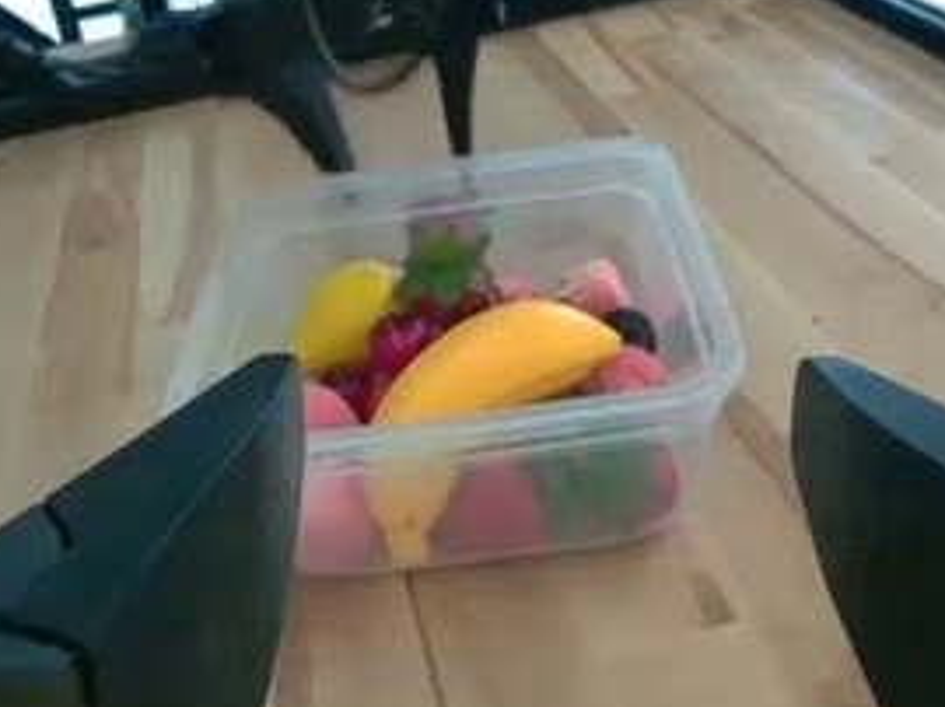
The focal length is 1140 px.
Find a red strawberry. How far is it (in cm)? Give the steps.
Location: (495, 512)
Edge pixels: (442, 515), (540, 503)
Size in the image = √((540 − 442)² + (515 − 503)²) = 99 px
Physical size ≈ 2.9 cm
Depth = focal length × physical size ÷ size in the image = 1140 × 2.9 ÷ 99 = 33.4 cm
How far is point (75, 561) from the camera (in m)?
0.065
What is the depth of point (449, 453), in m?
0.311
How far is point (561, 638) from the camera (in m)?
0.318
